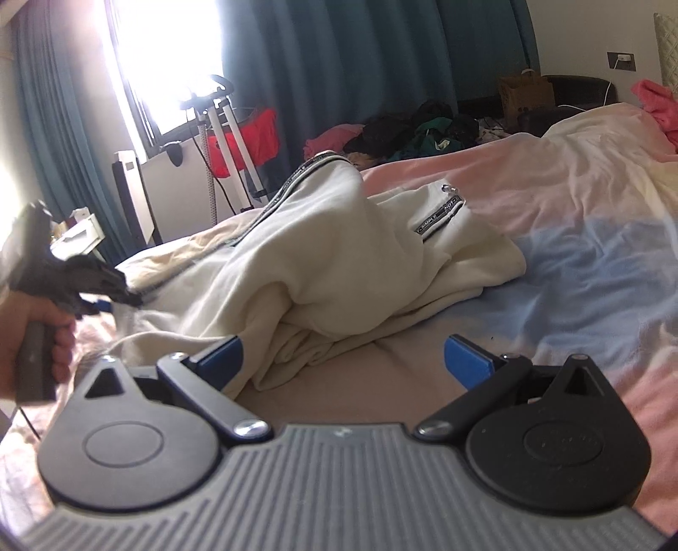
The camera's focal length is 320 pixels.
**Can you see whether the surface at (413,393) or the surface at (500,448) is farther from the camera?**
The surface at (413,393)

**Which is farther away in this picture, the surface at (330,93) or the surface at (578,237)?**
The surface at (330,93)

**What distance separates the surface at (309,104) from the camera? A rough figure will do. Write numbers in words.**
One hundred thirty centimetres

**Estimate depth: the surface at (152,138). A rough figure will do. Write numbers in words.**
One hundred forty-six centimetres

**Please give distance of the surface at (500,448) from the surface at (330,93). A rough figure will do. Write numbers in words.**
One hundred forty-eight centimetres

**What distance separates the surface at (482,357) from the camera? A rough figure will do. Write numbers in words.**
Nine centimetres

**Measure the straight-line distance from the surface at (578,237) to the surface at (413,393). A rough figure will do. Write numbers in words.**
Twenty-nine centimetres

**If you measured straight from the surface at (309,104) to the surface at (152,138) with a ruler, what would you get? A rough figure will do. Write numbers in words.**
Ninety-five centimetres

